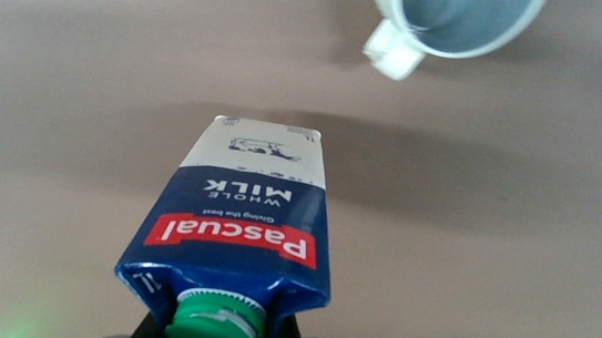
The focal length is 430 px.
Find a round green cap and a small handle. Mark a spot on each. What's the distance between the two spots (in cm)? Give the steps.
Round green cap: pixel (214, 334), depth ≈ 11.8 cm
Small handle: pixel (394, 55), depth ≈ 26.5 cm
Offset across the image ≈ 15.3 cm
Depth offset = 26.5 - 11.8 = 14.7 cm
Straight-line distance = √(offset across the image² + depth offset²) = √(15.3² + 14.7²) = 21.2 cm
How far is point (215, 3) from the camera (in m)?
0.345
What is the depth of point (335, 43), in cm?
34.6
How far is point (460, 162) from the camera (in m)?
0.375
